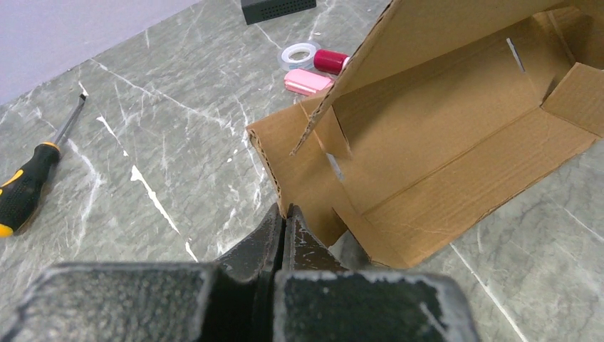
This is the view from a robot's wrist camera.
How far does the camera sit from pixel (204, 39)?
approx. 42.1 centimeters
Is pixel (206, 129) out past 10 centimeters from the camera? Yes or no?
yes
For this image, determine the depth of pixel (472, 67).
approx. 22.6 centimeters
camera to pixel (412, 59) distance pls
approx. 18.0 centimeters
Which of these two is further from the camera: pixel (351, 187), pixel (73, 226)?
pixel (73, 226)
Tell me the distance from the viewpoint to pixel (538, 127).
approx. 23.1 centimeters
how far is it pixel (73, 226) to pixel (206, 129)
approx. 14.2 centimeters
